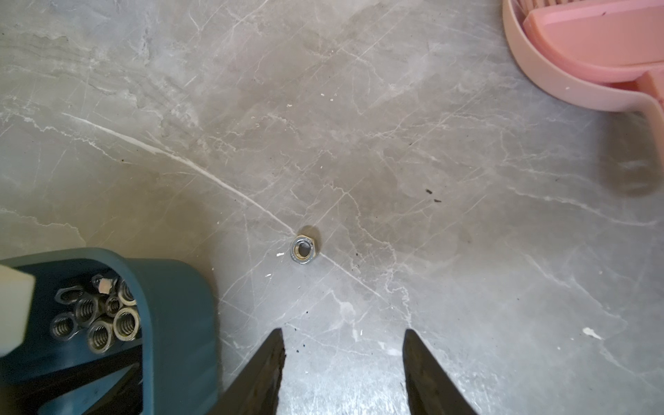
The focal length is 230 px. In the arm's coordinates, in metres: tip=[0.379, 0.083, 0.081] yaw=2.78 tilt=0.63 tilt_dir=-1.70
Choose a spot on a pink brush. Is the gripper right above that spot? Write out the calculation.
Pink brush: at (586, 48)
Going straight down, the gripper lands at: (355, 299)
Error right in the image ≈ 0.151 m
Error up in the image ≈ 0.154 m
Image right, in the arm's axes = (cos(yaw), sin(yaw)) = (cos(2.78), sin(2.78)) = (-0.935, 0.354)
Image up, in the arm's axes = (-sin(yaw), cos(yaw)) = (-0.354, -0.935)
Move = error right × image right + error up × image up = 0.151 × (-0.935, 0.354) + 0.154 × (-0.354, -0.935) = (-0.196, -0.091) m
Target = tip + move = (0.379, 0.083) + (-0.196, -0.091) = (0.183, -0.008) m
Length of the move = √((-0.196)² + (-0.091)²) = 0.216 m
Lined up (within 0.02 m)? 0.216 ≥ 0.02, so no
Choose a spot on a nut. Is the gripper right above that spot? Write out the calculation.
Nut: at (303, 247)
Going straight down, the gripper lands at: (355, 299)
Error right in the image ≈ -0.040 m
Error up in the image ≈ 0.034 m
Image right, in the arm's axes = (cos(yaw), sin(yaw)) = (cos(2.78), sin(2.78)) = (-0.935, 0.354)
Image up, in the arm's axes = (-sin(yaw), cos(yaw)) = (-0.354, -0.935)
Move = error right × image right + error up × image up = -0.040 × (-0.935, 0.354) + 0.034 × (-0.354, -0.935) = (0.025, -0.046) m
Target = tip + move = (0.379, 0.083) + (0.025, -0.046) = (0.404, 0.037) m
Length of the move = √(0.025² + (-0.046)²) = 0.052 m
Lined up (within 0.02 m)? 0.052 ≥ 0.02, so no
